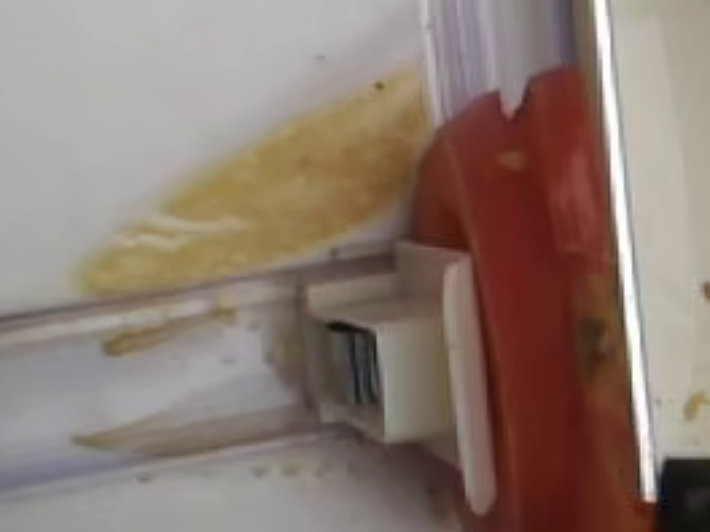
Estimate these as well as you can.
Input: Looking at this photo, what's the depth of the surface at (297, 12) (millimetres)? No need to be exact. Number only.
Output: 248
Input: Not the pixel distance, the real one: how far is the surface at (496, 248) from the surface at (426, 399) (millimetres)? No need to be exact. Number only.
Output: 26
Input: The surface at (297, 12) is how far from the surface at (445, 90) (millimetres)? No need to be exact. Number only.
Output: 33
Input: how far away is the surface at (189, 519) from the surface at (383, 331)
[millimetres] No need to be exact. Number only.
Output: 64
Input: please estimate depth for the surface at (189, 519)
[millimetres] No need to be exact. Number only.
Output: 249
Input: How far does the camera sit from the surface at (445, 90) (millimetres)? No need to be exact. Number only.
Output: 258
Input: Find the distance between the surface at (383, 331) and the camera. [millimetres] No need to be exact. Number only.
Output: 212
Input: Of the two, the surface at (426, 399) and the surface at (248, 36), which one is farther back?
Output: surface at (248, 36)
